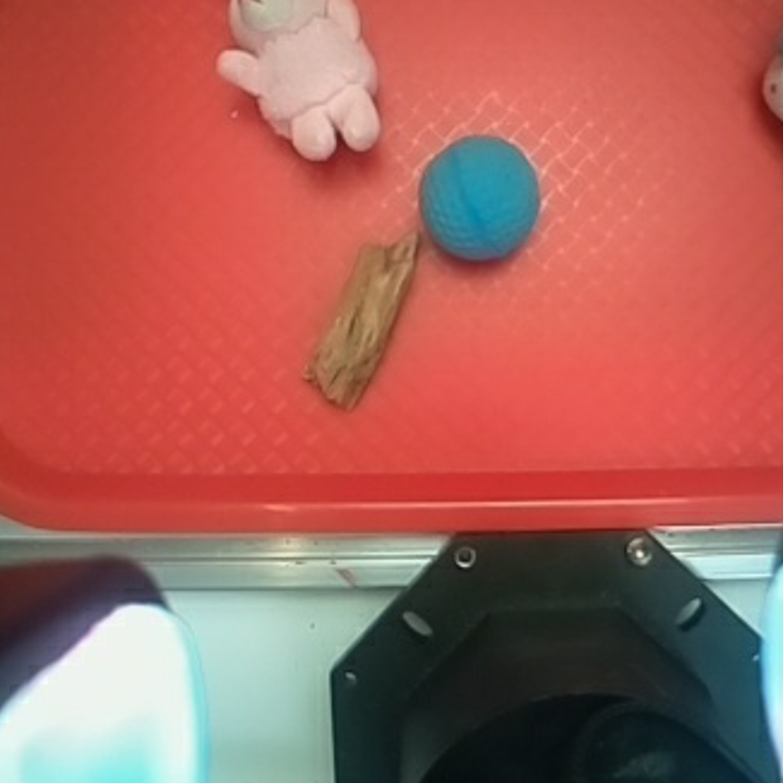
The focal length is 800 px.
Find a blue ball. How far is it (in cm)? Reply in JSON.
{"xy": [476, 186], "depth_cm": 24.7}
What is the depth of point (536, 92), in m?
0.286
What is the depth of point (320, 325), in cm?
27.7
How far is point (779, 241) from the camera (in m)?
0.285
